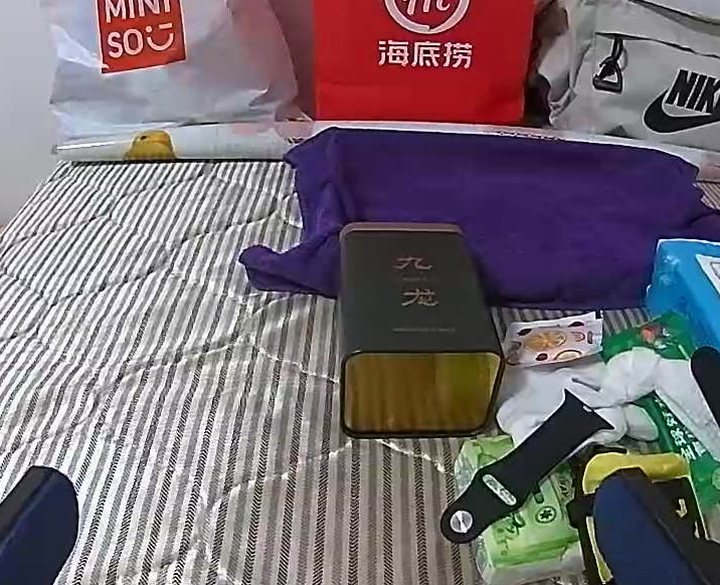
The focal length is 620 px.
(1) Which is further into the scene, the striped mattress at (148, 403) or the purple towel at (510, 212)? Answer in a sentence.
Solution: I'd go with the purple towel.
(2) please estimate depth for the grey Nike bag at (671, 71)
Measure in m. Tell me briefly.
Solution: 0.574 m, roughly.
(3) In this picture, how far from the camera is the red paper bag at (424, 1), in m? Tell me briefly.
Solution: Somewhere near 0.564 m.
